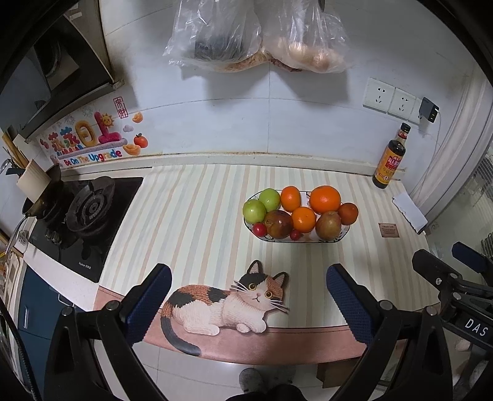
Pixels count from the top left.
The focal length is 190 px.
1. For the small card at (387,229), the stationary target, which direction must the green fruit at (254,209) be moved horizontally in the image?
Right
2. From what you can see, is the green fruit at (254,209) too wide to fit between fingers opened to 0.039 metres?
Yep
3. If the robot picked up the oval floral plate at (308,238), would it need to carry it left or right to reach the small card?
Right
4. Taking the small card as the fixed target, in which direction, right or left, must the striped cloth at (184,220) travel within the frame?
Right
